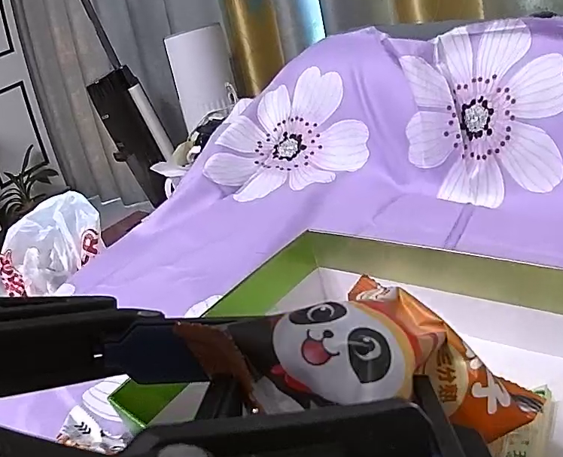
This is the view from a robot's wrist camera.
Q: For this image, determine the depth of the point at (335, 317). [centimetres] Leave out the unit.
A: 10.6
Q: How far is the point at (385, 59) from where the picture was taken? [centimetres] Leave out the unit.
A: 57.7
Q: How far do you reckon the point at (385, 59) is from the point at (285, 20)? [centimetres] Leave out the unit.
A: 59.0
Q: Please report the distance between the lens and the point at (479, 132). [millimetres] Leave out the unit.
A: 497
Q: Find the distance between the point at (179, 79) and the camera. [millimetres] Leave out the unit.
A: 1193
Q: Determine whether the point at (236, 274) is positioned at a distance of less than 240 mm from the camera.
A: no
